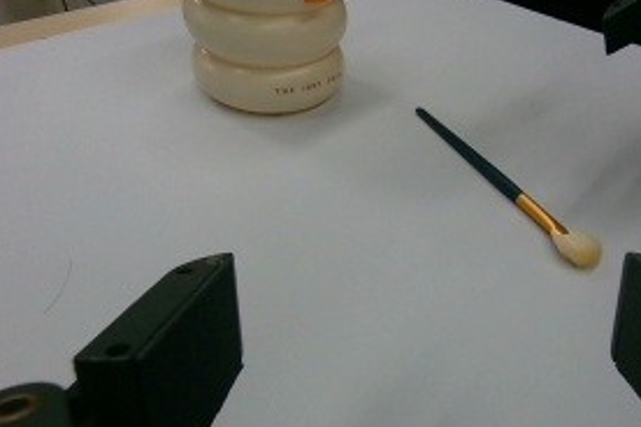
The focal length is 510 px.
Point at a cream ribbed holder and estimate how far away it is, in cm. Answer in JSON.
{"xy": [263, 12], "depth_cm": 28.3}
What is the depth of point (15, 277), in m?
0.218
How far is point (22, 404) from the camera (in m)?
0.065
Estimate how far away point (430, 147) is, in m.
0.328
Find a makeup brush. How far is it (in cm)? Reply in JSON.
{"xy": [577, 244], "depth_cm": 25.8}
